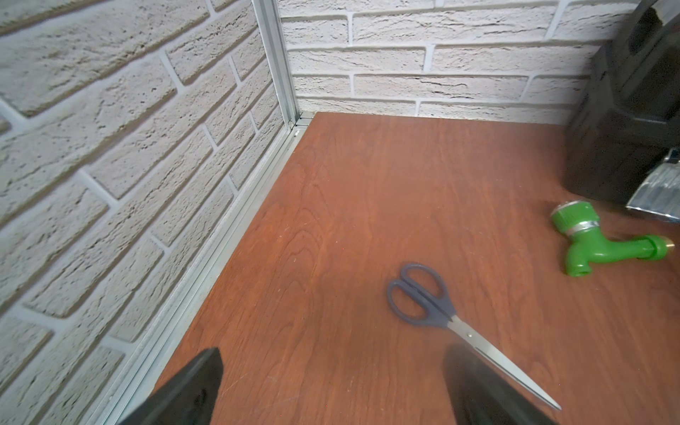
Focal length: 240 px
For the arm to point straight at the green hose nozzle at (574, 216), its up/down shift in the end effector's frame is 3.6 cm down.
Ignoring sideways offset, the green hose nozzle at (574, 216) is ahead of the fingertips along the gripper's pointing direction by 18.8 cm.
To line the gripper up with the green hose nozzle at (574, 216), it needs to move 28.2 cm right.
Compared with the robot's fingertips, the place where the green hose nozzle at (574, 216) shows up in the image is higher.
